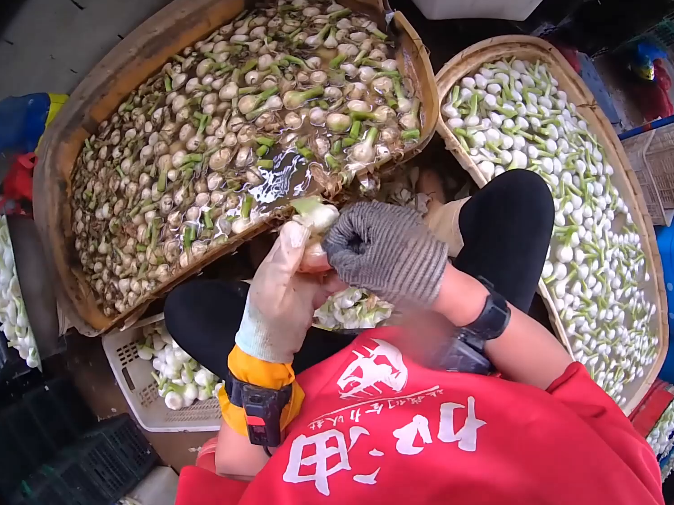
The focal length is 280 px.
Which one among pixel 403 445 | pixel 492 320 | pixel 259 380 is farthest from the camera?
pixel 259 380

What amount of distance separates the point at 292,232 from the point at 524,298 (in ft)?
1.236

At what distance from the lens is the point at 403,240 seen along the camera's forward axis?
8.57 inches

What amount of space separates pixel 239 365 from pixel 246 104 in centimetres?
57.9

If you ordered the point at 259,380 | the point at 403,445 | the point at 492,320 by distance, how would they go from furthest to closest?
the point at 259,380 > the point at 492,320 > the point at 403,445

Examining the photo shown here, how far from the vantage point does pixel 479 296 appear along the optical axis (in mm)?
229

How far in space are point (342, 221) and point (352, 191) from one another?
27.9cm

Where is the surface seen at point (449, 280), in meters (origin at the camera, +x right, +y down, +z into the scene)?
(0.103, 0.025, 0.240)

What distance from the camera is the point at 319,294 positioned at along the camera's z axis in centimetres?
30.2

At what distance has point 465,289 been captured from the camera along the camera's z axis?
0.766ft

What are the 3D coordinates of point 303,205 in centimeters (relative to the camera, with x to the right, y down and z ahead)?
(-3.3, -4.6, 27.1)

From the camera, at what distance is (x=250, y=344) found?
9.56 inches

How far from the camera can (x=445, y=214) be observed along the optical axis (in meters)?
0.620

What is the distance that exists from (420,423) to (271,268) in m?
0.184

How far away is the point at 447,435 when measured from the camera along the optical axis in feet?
0.551

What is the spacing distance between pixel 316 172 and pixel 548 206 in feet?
1.493

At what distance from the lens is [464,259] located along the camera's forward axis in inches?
16.86

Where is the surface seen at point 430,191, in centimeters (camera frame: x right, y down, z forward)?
(26.4, -17.6, 74.7)

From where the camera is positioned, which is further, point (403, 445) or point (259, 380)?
point (259, 380)

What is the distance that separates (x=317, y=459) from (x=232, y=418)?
0.127m

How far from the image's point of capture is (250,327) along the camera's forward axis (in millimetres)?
241

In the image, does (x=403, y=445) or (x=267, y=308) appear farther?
(x=267, y=308)
